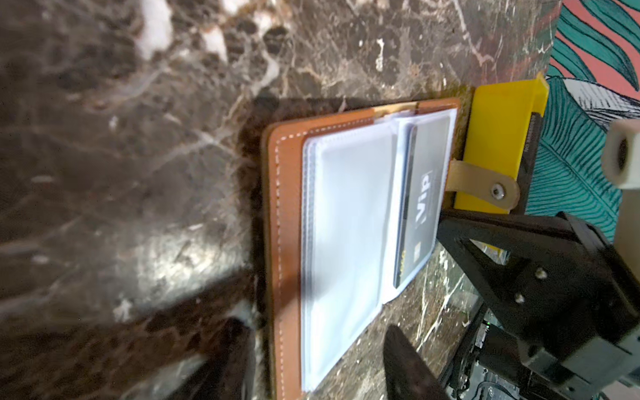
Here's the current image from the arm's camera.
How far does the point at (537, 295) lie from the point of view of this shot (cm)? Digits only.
18.3
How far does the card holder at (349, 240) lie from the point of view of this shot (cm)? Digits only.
11.4
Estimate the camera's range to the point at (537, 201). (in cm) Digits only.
65.2
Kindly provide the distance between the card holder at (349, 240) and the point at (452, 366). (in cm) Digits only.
40.0
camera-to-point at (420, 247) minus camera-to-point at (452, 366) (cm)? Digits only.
-23.4
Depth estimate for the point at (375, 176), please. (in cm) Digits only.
11.8
